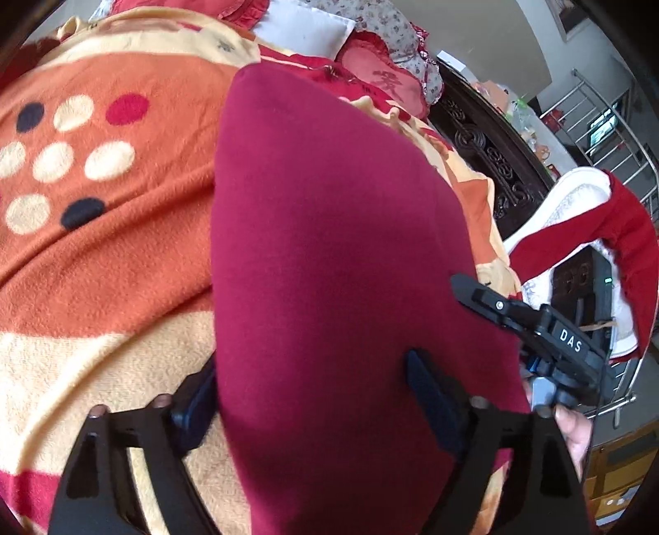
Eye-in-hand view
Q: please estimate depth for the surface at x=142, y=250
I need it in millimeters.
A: ~109 millimeters
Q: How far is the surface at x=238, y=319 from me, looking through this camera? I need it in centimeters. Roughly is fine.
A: ~9 centimeters
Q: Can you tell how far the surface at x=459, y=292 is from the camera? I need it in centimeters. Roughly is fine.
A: ~14 centimeters
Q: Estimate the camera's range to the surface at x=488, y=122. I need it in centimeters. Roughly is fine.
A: ~77 centimeters
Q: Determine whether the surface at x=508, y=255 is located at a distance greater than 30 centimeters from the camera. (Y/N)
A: Y
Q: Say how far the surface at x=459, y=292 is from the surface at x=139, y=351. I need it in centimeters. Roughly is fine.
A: ~18 centimeters
